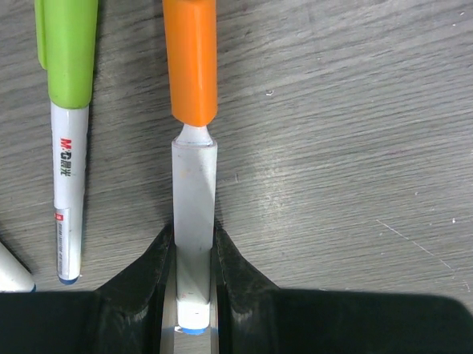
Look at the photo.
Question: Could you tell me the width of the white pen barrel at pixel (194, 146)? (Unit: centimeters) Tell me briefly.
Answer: Maybe 1.2cm.

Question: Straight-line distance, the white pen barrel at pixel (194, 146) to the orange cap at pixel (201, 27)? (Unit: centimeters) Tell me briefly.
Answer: About 3.0cm, straight-line.

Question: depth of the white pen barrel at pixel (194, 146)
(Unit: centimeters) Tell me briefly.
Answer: Roughly 9.4cm.

